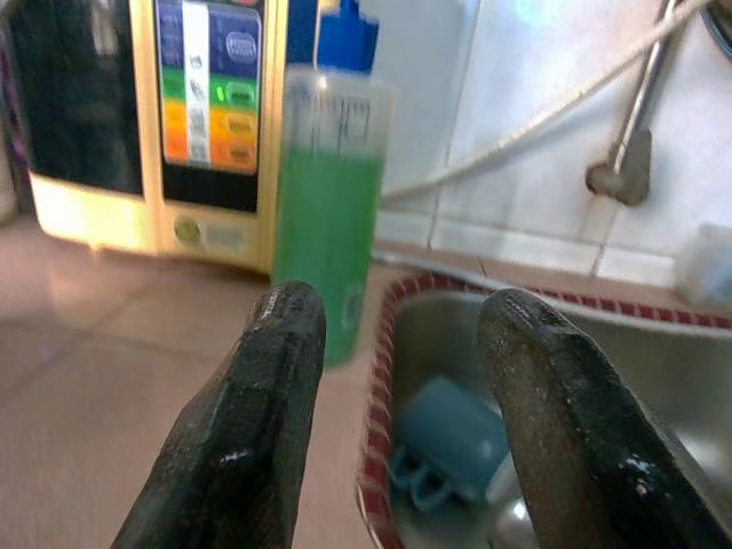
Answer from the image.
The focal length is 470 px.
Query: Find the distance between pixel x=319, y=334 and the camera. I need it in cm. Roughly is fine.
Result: 9 centimeters, roughly.
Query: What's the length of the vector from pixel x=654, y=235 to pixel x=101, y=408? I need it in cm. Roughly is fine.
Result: That's roughly 54 centimeters.
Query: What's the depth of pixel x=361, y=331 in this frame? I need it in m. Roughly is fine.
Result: 0.34 meters from the camera.
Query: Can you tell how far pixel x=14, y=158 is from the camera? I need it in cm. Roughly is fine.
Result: Its depth is about 41 centimeters.
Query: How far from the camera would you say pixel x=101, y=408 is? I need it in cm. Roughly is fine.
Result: Maybe 24 centimeters.
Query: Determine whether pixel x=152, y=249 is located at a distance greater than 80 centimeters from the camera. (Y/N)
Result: N
